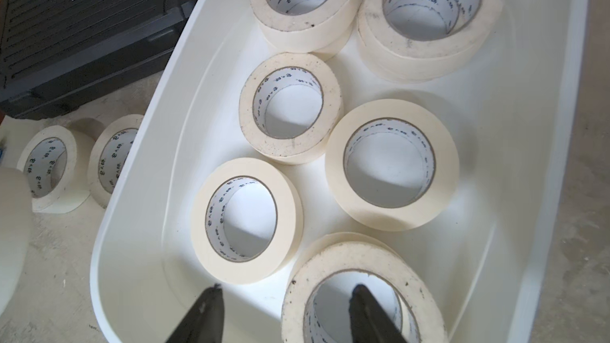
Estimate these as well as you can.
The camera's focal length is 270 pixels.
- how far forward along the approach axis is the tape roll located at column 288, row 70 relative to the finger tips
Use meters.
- 0.251 metres
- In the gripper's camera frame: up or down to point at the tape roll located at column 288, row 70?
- up
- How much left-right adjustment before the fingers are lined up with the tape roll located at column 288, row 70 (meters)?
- right by 0.004 metres
